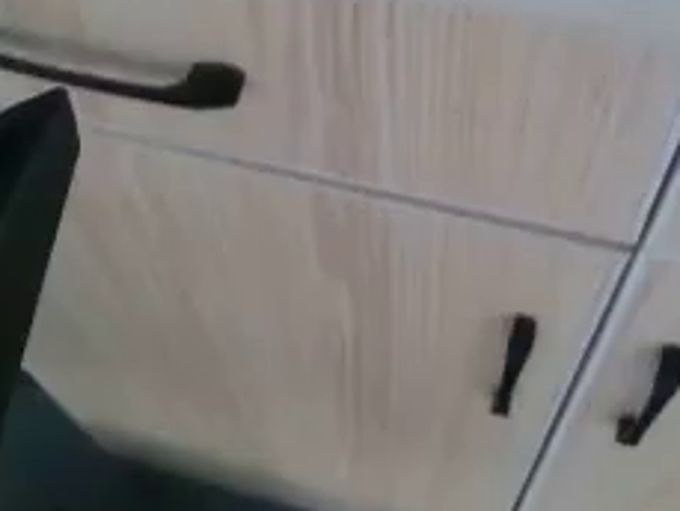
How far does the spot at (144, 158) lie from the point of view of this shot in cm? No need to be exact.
41
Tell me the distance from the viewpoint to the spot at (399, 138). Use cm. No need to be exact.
34
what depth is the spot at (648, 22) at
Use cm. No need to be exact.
25
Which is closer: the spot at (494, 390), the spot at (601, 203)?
spot at (601, 203)
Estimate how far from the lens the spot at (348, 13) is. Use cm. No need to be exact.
28
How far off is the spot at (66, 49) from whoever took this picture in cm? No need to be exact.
34
